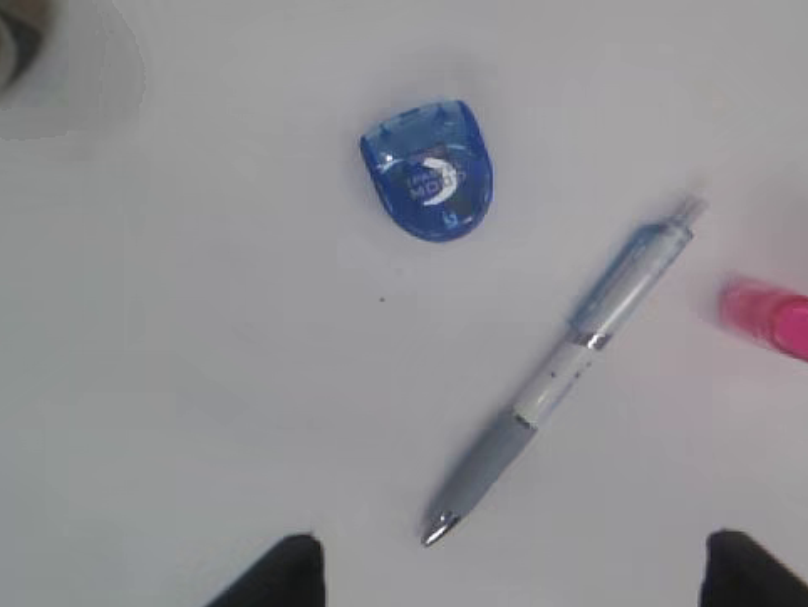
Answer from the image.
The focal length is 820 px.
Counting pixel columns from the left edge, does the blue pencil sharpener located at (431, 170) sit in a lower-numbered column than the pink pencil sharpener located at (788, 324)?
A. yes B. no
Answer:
A. yes
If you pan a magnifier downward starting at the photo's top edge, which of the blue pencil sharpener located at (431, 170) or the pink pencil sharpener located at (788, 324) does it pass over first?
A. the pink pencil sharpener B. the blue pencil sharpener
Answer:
B. the blue pencil sharpener
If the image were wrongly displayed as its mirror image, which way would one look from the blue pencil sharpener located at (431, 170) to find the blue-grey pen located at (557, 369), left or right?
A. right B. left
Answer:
B. left
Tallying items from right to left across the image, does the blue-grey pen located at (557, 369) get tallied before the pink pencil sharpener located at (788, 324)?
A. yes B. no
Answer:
B. no
